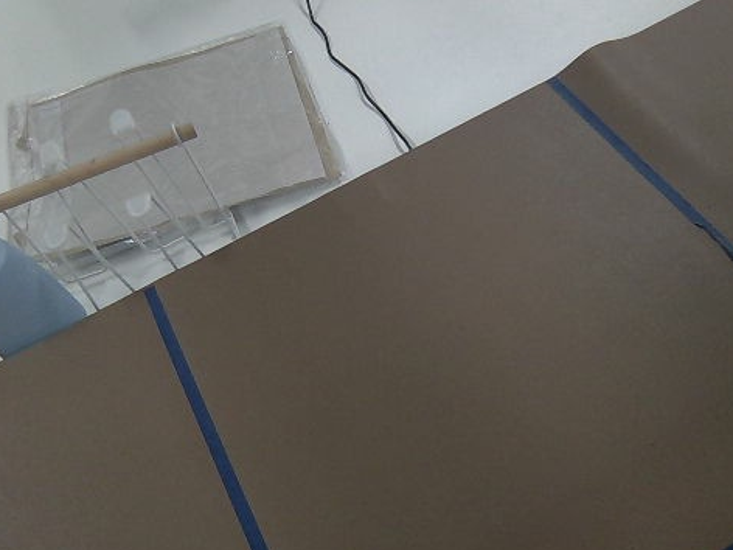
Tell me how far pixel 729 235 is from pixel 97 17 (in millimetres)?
853

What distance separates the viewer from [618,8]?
2.800 ft

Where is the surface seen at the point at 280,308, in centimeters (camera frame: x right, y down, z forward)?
(-6.8, 2.7, 58.0)

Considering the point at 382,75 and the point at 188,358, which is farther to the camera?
the point at 382,75

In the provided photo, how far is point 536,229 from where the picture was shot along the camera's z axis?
578 millimetres

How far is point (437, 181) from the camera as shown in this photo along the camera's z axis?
622mm

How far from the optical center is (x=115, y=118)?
86.9cm

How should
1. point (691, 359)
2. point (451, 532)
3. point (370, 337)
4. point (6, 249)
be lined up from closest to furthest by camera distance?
1. point (451, 532)
2. point (691, 359)
3. point (370, 337)
4. point (6, 249)

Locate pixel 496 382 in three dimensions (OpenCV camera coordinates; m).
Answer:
(0.093, 0.078, 0.512)

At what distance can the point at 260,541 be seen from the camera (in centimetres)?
48.3

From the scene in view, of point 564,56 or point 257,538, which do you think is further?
point 564,56

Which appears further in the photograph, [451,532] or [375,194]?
[375,194]

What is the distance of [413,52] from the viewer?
870mm

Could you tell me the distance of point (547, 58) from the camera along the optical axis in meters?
0.828

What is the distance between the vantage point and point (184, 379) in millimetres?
562

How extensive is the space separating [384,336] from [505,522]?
6.47 inches

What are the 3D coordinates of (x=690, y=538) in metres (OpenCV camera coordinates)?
(0.201, 0.164, 0.433)

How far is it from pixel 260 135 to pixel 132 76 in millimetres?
212

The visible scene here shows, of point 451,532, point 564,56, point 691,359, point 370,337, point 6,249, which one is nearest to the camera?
point 451,532

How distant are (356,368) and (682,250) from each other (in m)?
0.265

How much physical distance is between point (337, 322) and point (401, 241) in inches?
3.46

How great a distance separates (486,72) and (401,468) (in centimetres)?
51.3

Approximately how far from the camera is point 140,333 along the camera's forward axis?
1.945 feet
